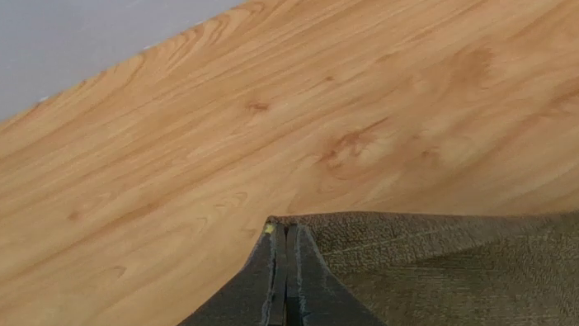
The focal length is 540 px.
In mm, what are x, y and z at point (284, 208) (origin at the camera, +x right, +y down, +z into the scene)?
(-3, 31, 363)

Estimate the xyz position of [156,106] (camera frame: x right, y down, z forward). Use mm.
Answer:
(-99, -42, 398)

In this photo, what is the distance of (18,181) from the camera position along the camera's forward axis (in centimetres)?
38.0

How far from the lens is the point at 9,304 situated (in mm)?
347

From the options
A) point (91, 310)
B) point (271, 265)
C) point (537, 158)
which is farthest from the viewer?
point (537, 158)

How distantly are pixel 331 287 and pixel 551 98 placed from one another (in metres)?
0.344

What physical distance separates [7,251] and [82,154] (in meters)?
0.082

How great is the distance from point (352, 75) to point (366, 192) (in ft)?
0.302

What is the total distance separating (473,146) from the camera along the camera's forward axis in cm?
37.4

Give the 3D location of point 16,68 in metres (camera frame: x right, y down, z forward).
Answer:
(-0.187, -0.064, 0.366)

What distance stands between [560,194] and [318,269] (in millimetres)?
304

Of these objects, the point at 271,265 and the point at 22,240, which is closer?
the point at 271,265

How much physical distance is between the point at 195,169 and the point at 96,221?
0.076 m

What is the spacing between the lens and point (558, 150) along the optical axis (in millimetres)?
369

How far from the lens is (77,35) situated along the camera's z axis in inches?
14.51

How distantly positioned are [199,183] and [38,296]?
0.420 ft

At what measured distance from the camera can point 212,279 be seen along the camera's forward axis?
34.7cm

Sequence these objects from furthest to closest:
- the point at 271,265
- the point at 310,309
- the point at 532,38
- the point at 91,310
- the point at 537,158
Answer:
1. the point at 532,38
2. the point at 537,158
3. the point at 91,310
4. the point at 271,265
5. the point at 310,309

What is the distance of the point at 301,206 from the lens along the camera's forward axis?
363 millimetres

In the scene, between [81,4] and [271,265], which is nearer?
[271,265]

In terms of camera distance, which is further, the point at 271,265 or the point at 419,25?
the point at 419,25

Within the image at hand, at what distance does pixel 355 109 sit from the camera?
1.276 feet

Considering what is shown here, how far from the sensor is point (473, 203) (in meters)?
0.358
